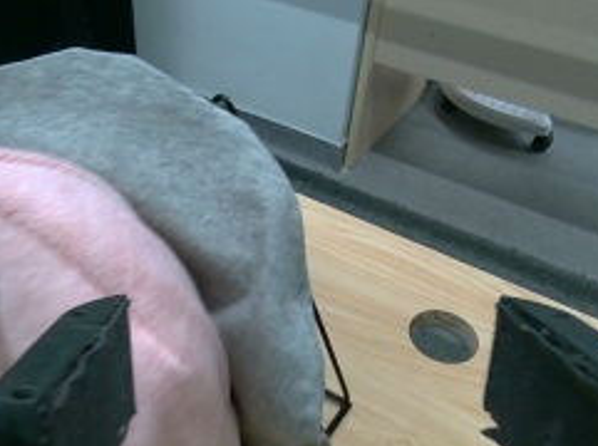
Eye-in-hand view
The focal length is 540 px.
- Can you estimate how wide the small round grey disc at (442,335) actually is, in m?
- 0.050 m
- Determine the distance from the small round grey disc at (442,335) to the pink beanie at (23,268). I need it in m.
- 0.317 m
